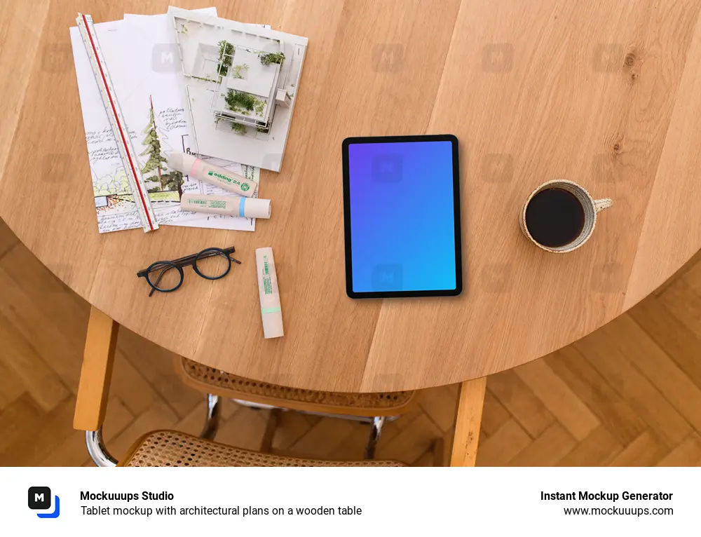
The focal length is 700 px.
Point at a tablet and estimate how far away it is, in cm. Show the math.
Position in the image: (402, 216)
Edges: (400, 136), (404, 296)
Apparent size = √((404 − 400)² + (296 − 136)²) = 160 px
True size ≈ 23.5 cm
Distance from the camera = focal length × true size ÷ apparent size = 700 × 23.5 ÷ 160 = 102.8 cm
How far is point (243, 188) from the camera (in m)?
1.041
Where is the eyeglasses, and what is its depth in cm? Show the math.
Position in the image: (199, 264)
Edges: (139, 277), (240, 261)
Apparent size = √((240 − 139)² + (277 − 261)²) = 102 px
True size ≈ 15.1 cm
Distance from the camera = focal length × true size ÷ apparent size = 700 × 15.1 ÷ 102 = 103.6 cm
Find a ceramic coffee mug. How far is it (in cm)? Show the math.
Position in the image: (586, 207)
Edges: (521, 230), (610, 199)
Apparent size = √((610 − 521)² + (230 − 199)²) = 94 px
True size ≈ 13.1 cm
Distance from the camera = focal length × true size ÷ apparent size = 700 × 13.1 ÷ 94 = 97.6 cm
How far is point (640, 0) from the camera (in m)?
1.030
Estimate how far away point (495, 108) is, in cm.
103.7
